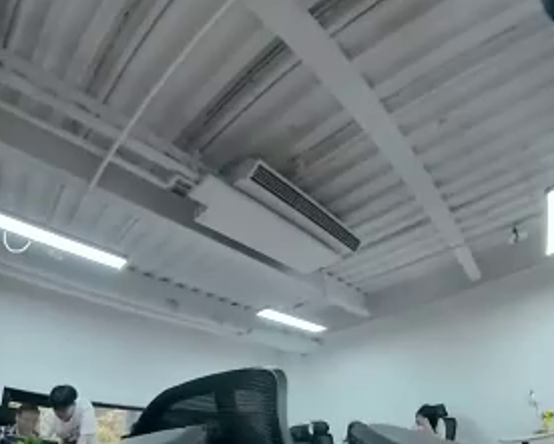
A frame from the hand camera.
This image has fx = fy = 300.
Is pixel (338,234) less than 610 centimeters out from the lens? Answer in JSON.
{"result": true}
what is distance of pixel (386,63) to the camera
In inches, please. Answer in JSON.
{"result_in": 71.0}
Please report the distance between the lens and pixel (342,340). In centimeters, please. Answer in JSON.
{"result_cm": 459.3}
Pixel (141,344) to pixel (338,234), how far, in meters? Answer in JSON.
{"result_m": 3.030}
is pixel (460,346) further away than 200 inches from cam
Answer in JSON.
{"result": false}
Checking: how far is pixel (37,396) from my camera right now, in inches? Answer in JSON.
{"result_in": 94.4}
